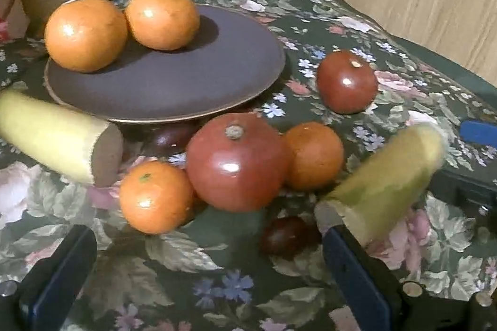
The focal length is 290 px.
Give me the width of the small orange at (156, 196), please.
1.3 inches
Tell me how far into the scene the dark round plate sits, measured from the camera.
9.3 inches
